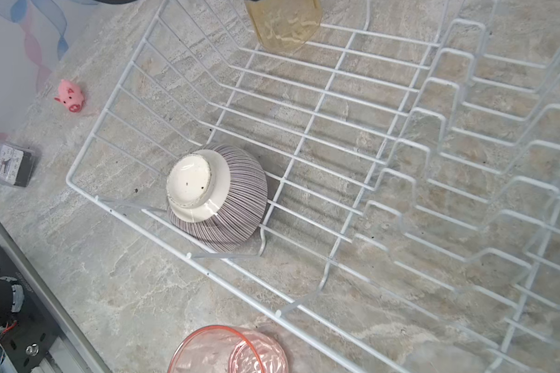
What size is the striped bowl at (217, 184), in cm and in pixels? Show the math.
Real size ≈ 9.5 cm
Edges: (173, 166), (261, 219)
Size in pixels = √((261 - 173)² + (219 - 166)²) = 103 px
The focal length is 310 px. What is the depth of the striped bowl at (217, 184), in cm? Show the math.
Distance from the camera = focal length · real size / size in pixels = 310 · 9.5 / 103 = 28.6 cm
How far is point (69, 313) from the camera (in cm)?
40.1
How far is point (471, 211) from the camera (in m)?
0.284
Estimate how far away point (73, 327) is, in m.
0.396
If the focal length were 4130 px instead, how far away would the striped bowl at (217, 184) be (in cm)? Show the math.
Distance from the camera = focal length · real size / size in pixels = 4130 · 9.5 / 103 = 380.9 cm
